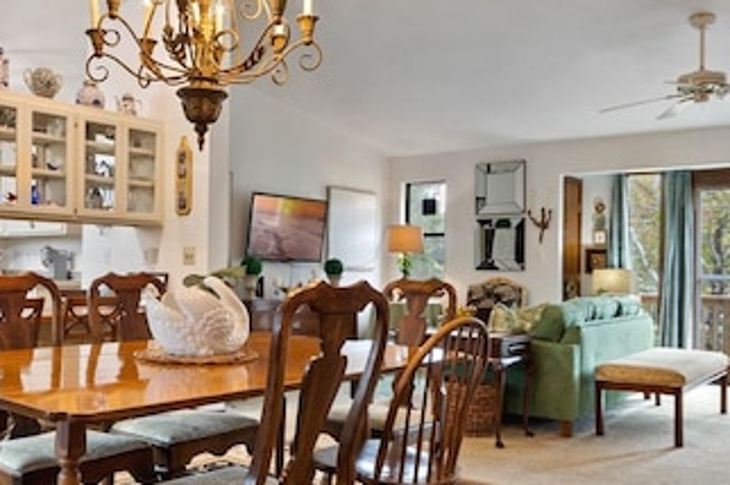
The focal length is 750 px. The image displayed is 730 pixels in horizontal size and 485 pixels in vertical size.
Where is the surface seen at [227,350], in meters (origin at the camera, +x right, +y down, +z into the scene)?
(-0.47, 0.37, 2.49)

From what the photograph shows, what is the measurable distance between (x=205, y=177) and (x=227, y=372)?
10.4 ft

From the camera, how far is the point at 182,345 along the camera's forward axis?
2.41 metres

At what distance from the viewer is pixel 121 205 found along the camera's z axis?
199 inches

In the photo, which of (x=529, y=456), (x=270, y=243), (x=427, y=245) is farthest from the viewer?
(x=427, y=245)

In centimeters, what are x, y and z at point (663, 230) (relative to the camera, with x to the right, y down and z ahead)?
(304, -11, 833)

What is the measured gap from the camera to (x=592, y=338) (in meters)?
5.43

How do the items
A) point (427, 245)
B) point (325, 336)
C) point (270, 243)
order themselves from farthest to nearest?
point (427, 245), point (270, 243), point (325, 336)

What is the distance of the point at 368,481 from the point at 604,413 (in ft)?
13.0

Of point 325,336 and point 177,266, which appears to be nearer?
point 325,336

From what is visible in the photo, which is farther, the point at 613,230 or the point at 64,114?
the point at 613,230

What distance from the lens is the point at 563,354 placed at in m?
5.17

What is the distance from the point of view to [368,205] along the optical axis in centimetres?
887

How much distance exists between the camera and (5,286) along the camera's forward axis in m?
2.67

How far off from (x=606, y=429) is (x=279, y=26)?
12.9 feet

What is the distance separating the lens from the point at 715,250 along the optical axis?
319 inches

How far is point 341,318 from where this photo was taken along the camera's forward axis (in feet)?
5.73

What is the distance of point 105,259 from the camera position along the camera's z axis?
578 cm

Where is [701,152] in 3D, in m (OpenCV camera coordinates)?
(3.05, -0.81, 7.48)

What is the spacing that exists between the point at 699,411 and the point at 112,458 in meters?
5.33

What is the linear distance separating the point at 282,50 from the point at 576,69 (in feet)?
13.2

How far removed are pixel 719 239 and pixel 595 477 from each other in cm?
472

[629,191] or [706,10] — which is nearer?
[706,10]
